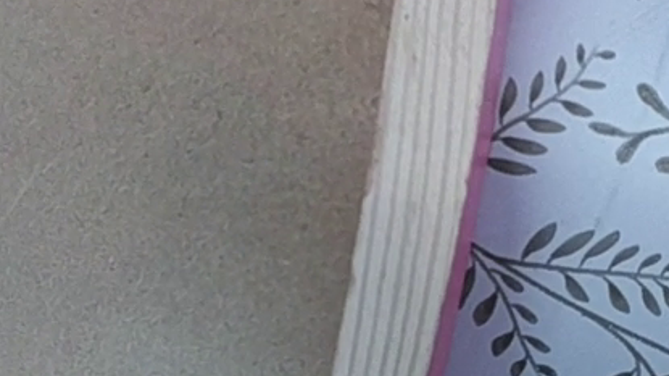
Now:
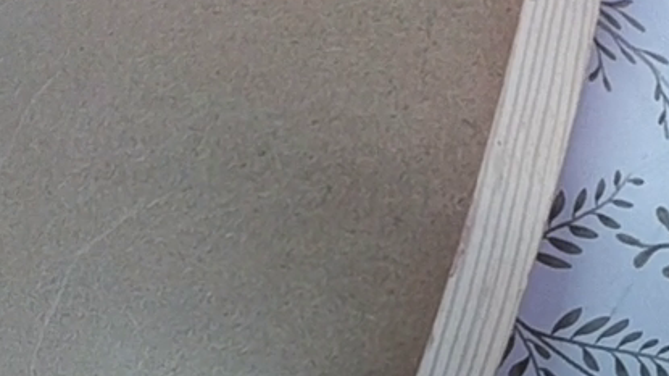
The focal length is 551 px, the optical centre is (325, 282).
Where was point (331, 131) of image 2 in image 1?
[216, 48]
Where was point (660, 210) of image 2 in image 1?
[641, 88]
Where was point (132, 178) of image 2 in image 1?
[27, 145]
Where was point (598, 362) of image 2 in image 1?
[587, 290]
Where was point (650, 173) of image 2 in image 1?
[622, 43]
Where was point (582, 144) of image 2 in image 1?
[529, 16]
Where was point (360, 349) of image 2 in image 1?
[278, 303]
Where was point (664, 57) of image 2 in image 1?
out of view
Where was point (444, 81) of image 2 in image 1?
out of view
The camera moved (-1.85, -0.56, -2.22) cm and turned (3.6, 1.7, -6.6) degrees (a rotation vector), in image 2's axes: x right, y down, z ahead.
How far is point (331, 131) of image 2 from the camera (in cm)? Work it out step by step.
Match in image 1: (216, 48)
Lens distortion: too large to triangulate
Depth ≈ 11.4 cm
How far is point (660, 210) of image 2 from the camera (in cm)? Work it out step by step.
Match in image 1: (641, 88)
Lens distortion: too large to triangulate
Depth ≈ 10.0 cm
